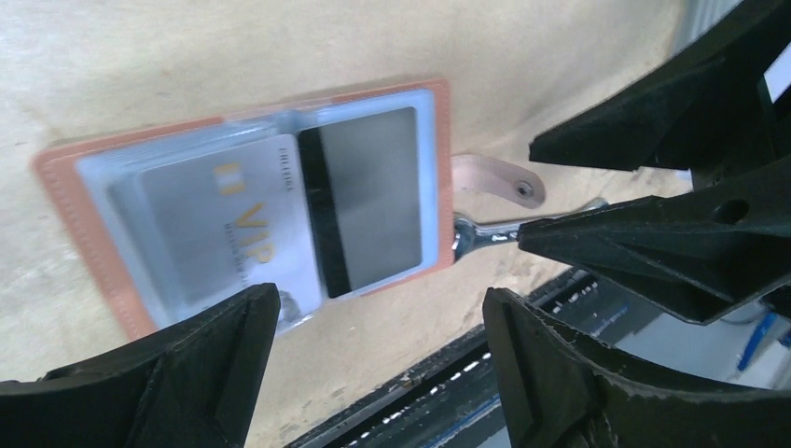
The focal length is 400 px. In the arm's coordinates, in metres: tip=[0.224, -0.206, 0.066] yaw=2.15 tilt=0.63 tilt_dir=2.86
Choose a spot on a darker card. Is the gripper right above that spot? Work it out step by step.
Darker card: at (368, 196)
Spot straight below the gripper: (336, 242)
Gap right in the picture ≈ 0.017 m
Gap up in the picture ≈ 0.020 m
Picture right, in the arm's axes = (cos(yaw), sin(yaw)) = (cos(2.15), sin(2.15)) = (-0.547, 0.837)
Picture up, in the arm's axes = (-sin(yaw), cos(yaw)) = (-0.837, -0.547)
Move = gap right × picture right + gap up × picture up = 0.017 × (-0.547, 0.837) + 0.020 × (-0.837, -0.547) = (-0.026, 0.003) m
Goal = tip + move = (0.224, -0.206) + (-0.026, 0.003) = (0.198, -0.203) m
Distance to move = √((-0.026)² + 0.003²) = 0.026 m
Lined up (within 0.02 m)? 0.026 ≥ 0.02, so no
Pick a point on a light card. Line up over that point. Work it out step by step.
Light card: at (224, 224)
Spot straight below the gripper: (336, 242)
Gap right in the picture ≈ -0.046 m
Gap up in the picture ≈ 0.023 m
Picture right, in the arm's axes = (cos(yaw), sin(yaw)) = (cos(2.15), sin(2.15)) = (-0.547, 0.837)
Picture up, in the arm's axes = (-sin(yaw), cos(yaw)) = (-0.837, -0.547)
Move = gap right × picture right + gap up × picture up = -0.046 × (-0.547, 0.837) + 0.023 × (-0.837, -0.547) = (0.006, -0.051) m
Goal = tip + move = (0.224, -0.206) + (0.006, -0.051) = (0.230, -0.257) m
Distance to move = √(0.006² + (-0.051)²) = 0.051 m
Already lined up (within 0.02 m)? 0.051 ≥ 0.02, so no
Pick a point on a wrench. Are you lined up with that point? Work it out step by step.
Wrench: at (485, 231)
Spot straight below the gripper: (336, 242)
Gap right in the picture ≈ 0.100 m
Gap up in the picture ≈ -0.024 m, ignoring height (the point only appears above the landing spot because of the viewpoint)
Picture right, in the arm's axes = (cos(yaw), sin(yaw)) = (cos(2.15), sin(2.15)) = (-0.547, 0.837)
Picture up, in the arm's axes = (-sin(yaw), cos(yaw)) = (-0.837, -0.547)
Move = gap right × picture right + gap up × picture up = 0.100 × (-0.547, 0.837) + (-0.024) × (-0.837, -0.547) = (-0.035, 0.097) m
Goal = tip + move = (0.224, -0.206) + (-0.035, 0.097) = (0.189, -0.109) m
Distance to move = √((-0.035)² + 0.097²) = 0.103 m
Lined up (within 0.02 m)? 0.103 ≥ 0.02, so no
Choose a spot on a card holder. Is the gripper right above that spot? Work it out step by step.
Card holder: at (442, 159)
Spot straight below the gripper: (336, 242)
Gap right in the picture ≈ 0.059 m
Gap up in the picture ≈ 0.030 m
Picture right, in the arm's axes = (cos(yaw), sin(yaw)) = (cos(2.15), sin(2.15)) = (-0.547, 0.837)
Picture up, in the arm's axes = (-sin(yaw), cos(yaw)) = (-0.837, -0.547)
Move = gap right × picture right + gap up × picture up = 0.059 × (-0.547, 0.837) + 0.030 × (-0.837, -0.547) = (-0.057, 0.033) m
Goal = tip + move = (0.224, -0.206) + (-0.057, 0.033) = (0.167, -0.173) m
Distance to move = √((-0.057)² + 0.033²) = 0.066 m
Lined up (within 0.02 m)? 0.066 ≥ 0.02, so no
